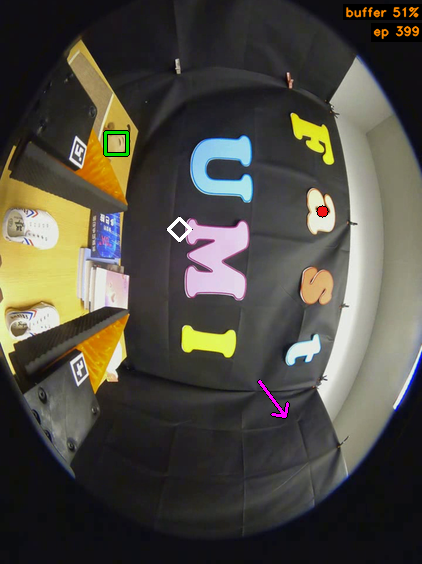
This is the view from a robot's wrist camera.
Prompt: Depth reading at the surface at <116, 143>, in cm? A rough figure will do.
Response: 49cm

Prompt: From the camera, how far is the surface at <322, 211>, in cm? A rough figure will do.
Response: 85cm

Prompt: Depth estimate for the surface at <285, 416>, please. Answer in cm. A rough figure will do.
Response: 95cm

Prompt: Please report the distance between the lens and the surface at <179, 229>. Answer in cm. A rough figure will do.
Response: 86cm

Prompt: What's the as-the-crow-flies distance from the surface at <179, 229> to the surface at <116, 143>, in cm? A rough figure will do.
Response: 50cm

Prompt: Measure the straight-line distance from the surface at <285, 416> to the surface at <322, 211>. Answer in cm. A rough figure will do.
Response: 130cm

